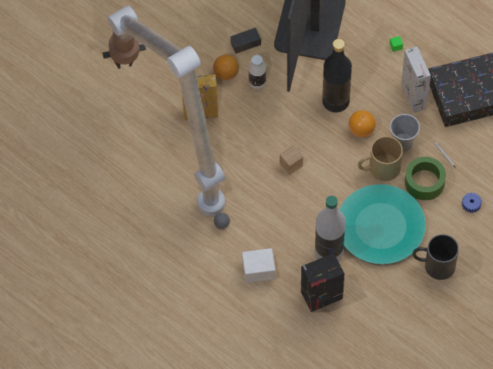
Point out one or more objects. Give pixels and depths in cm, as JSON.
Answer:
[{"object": "ball", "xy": [221, 221], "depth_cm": 548.3}, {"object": "block", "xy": [291, 160], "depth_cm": 554.7}]

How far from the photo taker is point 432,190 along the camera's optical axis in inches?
216.84

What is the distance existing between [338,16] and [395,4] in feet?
0.551

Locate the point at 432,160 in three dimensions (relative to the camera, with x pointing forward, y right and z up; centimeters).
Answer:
(554.9, 50.0, 6.5)

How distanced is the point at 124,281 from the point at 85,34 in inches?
30.54

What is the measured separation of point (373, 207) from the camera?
5535 millimetres

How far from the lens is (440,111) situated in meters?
5.655

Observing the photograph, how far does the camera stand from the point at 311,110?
18.637 feet

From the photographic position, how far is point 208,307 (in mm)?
5411

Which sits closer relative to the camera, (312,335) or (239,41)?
(312,335)

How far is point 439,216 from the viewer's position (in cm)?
552.5

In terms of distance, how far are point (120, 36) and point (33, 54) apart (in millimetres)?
516

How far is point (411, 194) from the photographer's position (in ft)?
18.197

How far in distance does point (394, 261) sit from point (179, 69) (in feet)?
2.823

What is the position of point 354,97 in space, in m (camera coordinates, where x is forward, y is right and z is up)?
(5.698, 0.299, 0.241)

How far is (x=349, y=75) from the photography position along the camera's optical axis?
217.73 inches
